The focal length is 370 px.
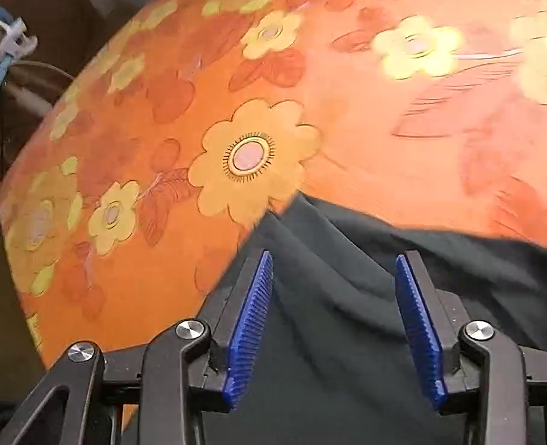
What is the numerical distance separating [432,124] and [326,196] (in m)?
0.085

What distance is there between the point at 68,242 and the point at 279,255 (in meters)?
0.241

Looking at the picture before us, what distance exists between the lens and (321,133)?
258 millimetres

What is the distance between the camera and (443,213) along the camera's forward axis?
0.203m

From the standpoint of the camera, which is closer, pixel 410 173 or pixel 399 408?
pixel 399 408

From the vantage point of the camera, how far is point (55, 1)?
129.7 cm

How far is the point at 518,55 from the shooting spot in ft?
0.709

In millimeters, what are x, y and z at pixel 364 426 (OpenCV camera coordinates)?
(41, 104, 166)

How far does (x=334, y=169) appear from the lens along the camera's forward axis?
9.59 inches

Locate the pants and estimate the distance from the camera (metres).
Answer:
[388, 358], 0.169 metres

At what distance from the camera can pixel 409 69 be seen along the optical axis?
25.0 cm

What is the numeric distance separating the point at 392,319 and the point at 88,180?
1.050ft

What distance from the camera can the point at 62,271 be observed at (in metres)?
0.319

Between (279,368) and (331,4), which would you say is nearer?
(279,368)

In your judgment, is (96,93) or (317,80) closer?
(317,80)

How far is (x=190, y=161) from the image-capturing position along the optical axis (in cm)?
30.1

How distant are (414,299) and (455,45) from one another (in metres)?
0.240

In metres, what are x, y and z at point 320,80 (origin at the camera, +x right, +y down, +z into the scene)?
(0.035, -0.111, 0.280)
